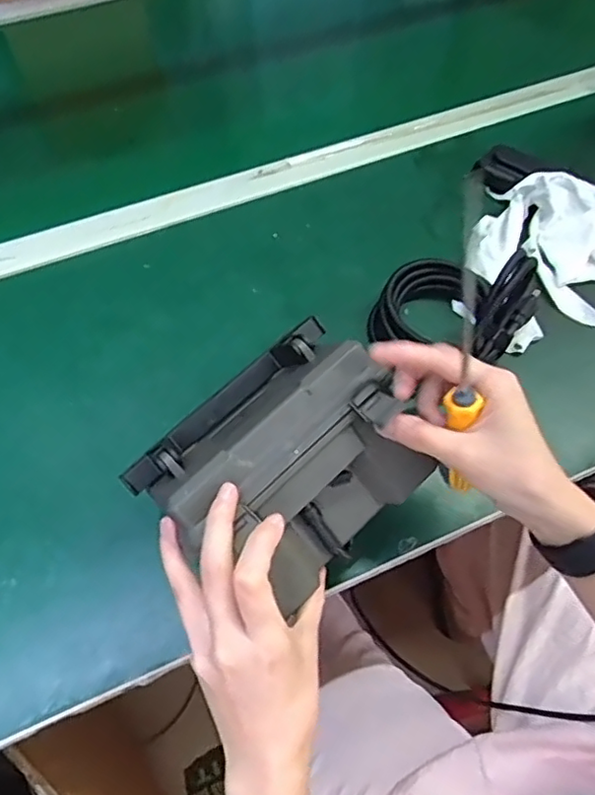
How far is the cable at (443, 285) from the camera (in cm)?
55.3
